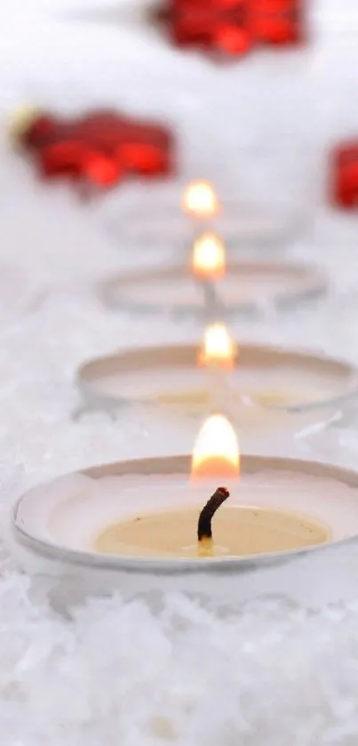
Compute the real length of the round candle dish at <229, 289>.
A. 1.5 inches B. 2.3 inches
A.

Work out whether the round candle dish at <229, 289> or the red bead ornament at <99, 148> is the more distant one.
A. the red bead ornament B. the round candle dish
A.

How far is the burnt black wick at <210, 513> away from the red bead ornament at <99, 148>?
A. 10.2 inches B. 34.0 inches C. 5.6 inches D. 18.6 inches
A.

